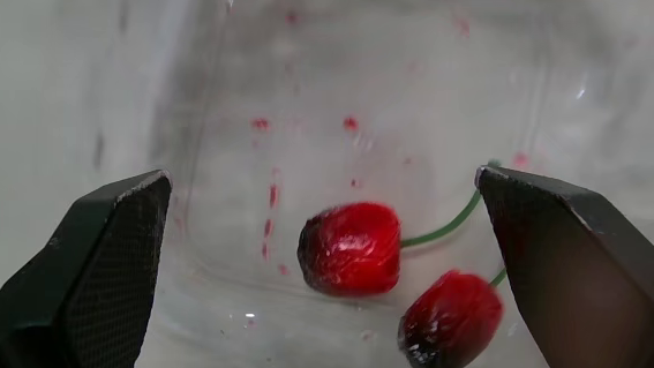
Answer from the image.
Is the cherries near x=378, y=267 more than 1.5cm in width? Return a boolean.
true
